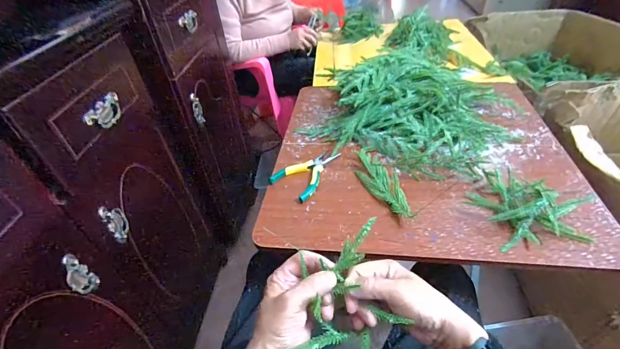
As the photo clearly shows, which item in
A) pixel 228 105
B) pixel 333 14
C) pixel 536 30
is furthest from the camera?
pixel 333 14

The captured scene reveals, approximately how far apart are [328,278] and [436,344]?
130 mm

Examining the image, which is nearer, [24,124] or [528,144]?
[24,124]

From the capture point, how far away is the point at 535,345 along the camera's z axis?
796 mm

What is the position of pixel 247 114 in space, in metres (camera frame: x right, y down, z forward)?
(-0.250, -0.241, 1.282)

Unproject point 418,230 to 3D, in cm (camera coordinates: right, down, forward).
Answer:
(17.8, 9.2, 53.1)

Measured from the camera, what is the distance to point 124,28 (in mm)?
597

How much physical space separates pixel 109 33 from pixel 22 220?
13.36 inches

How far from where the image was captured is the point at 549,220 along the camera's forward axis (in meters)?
0.485

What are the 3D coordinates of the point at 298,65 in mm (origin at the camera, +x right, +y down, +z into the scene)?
(-44, -425, 1254)

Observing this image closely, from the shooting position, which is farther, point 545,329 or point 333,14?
point 333,14

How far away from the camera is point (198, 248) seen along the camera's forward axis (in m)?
0.872

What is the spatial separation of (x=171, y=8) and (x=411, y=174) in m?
0.629

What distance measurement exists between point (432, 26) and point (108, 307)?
4.169ft

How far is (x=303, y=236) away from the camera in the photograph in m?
0.538

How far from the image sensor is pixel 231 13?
3.712 ft

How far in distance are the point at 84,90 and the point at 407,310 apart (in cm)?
57.9

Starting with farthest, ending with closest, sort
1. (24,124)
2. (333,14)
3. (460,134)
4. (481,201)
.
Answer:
1. (333,14)
2. (460,134)
3. (481,201)
4. (24,124)

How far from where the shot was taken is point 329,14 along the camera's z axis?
183.5 cm

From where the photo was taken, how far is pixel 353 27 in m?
1.241

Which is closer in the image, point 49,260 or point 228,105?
point 49,260

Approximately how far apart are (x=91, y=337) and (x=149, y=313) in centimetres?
15.2

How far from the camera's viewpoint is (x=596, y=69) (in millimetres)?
1288
